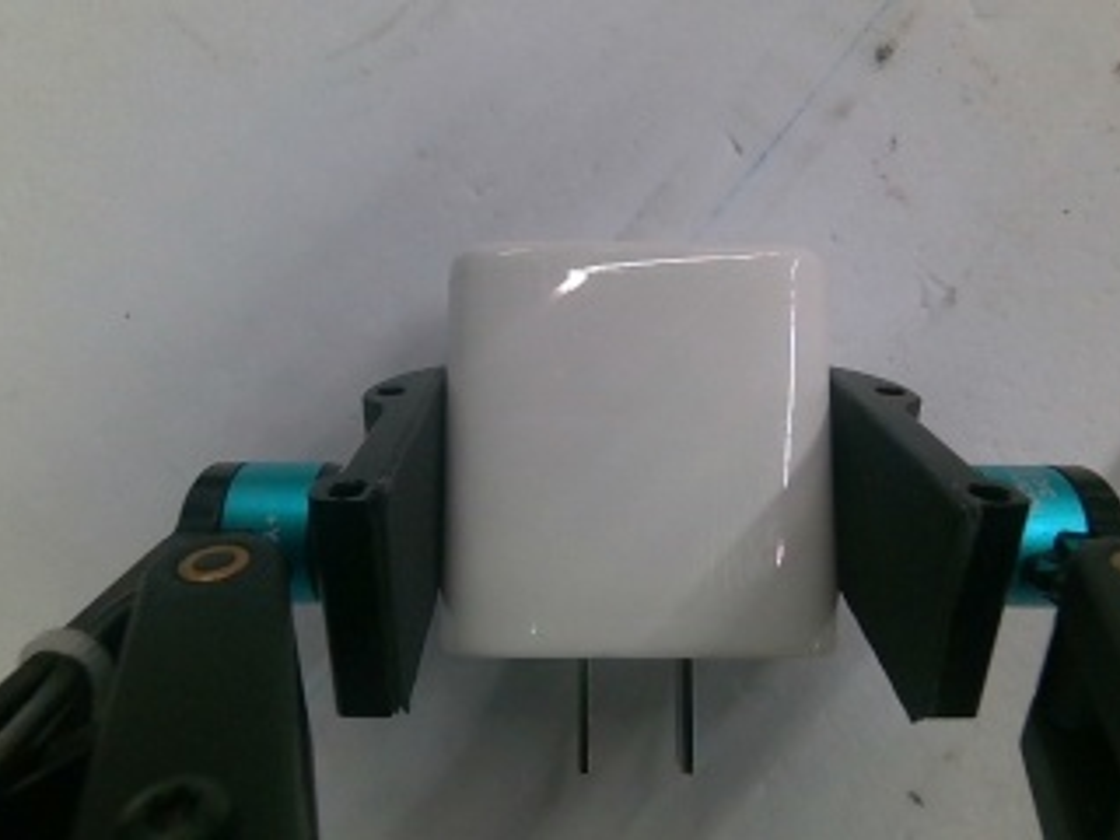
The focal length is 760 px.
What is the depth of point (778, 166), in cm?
11.8
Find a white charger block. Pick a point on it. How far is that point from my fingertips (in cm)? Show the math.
Where the fingertips would meet: pixel (628, 470), depth ≈ 11.4 cm
White charger block: pixel (638, 425), depth ≈ 8.2 cm
Ahead = object depth − fingertip depth = 8.2 − 11.4 = -3.2 cm
Right of the fingertips ≈ -0.2 cm
Down from the fingertips ≈ -0.7 cm
Distance = √(ahead² + right² + down²) = √((-3.2)² + (-0.2)² + (-0.7)²) = 3.3 cm
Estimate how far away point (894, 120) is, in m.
0.120
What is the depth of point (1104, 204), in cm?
12.0
